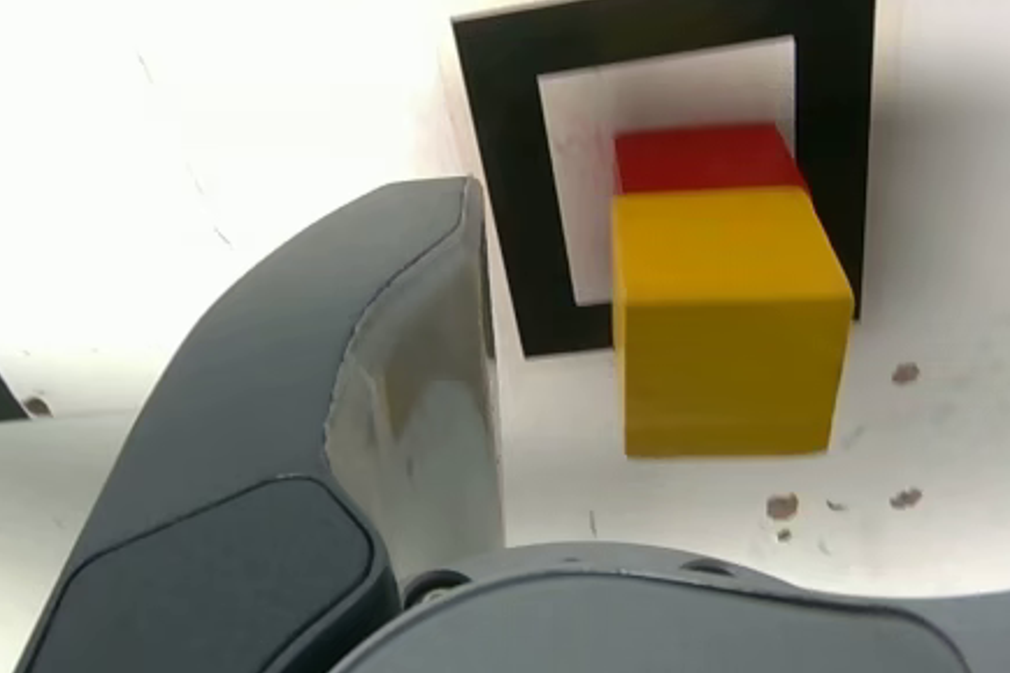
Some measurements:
The real-world width of the yellow cube at (x=730, y=319) is close to 4.2 centimeters.
Measured from the camera, the farther of the yellow cube at (x=730, y=319) and the red cube at (x=704, y=154) is the red cube.
